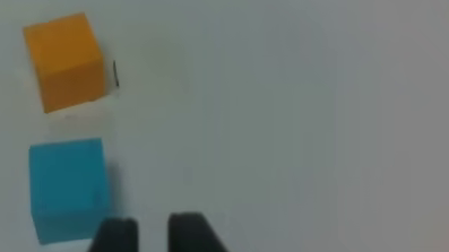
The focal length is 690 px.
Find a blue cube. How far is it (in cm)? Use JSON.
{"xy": [67, 189], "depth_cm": 35.1}
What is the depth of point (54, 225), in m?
0.36
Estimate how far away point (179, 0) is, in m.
0.48
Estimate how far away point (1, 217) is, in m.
0.38
